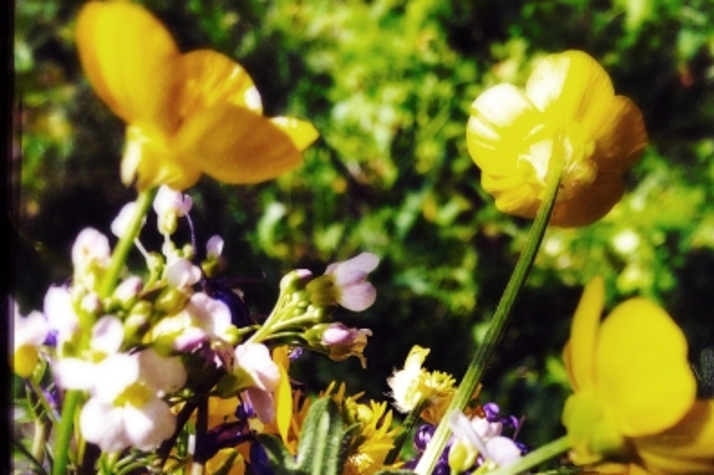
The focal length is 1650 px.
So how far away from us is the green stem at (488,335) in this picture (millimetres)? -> 206 millimetres
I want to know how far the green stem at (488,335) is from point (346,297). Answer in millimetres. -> 18 millimetres
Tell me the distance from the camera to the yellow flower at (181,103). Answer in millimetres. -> 189 millimetres
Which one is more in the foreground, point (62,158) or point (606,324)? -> point (606,324)
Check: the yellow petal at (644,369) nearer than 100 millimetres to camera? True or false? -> false
